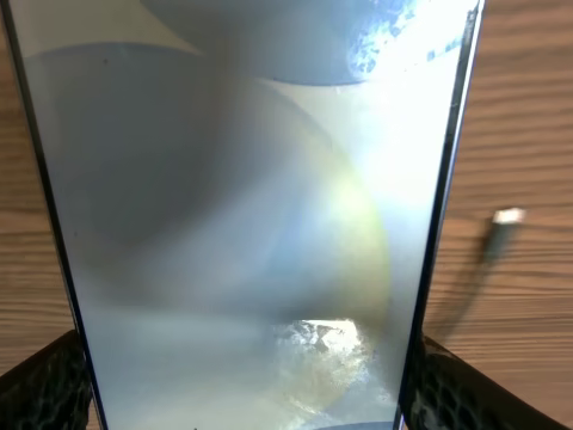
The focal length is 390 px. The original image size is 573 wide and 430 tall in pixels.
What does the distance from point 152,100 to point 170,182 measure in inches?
0.59

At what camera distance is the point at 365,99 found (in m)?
0.07

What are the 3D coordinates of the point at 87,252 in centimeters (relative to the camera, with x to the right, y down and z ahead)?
(-4.0, 0.8, 7.4)

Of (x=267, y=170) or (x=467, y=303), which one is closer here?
(x=267, y=170)

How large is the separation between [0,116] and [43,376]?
0.453 feet

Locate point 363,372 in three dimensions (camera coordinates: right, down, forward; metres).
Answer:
(0.017, 0.036, 0.090)

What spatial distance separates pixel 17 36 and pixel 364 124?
0.06 m

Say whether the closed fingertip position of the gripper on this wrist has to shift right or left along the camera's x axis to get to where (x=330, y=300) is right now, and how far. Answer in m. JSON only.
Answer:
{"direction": "right", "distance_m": 0.018}

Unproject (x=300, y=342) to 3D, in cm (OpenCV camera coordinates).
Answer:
(0.3, 2.8, 8.6)

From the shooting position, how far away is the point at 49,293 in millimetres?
191

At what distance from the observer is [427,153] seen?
0.07 metres

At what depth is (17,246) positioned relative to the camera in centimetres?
17.8

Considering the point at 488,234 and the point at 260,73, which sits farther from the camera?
the point at 488,234

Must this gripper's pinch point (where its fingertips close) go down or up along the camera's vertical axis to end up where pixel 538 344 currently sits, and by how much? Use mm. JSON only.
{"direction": "down", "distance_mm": 54}

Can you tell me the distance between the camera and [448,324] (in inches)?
9.92

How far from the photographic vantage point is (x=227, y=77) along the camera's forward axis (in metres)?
0.07

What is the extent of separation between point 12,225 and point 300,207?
0.543 ft

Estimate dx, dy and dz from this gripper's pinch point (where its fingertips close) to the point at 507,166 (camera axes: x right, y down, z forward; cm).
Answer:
(12.7, -6.0, 12.2)

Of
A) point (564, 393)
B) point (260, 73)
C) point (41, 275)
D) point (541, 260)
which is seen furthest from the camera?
point (564, 393)

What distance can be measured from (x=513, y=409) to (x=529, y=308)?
0.23m

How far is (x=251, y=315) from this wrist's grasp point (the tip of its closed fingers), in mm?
17

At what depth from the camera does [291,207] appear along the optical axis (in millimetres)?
76

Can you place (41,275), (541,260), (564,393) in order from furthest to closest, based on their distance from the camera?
1. (564,393)
2. (541,260)
3. (41,275)

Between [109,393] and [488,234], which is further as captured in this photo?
[488,234]

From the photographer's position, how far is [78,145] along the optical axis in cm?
6.7

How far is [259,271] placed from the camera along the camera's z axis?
0.262 feet
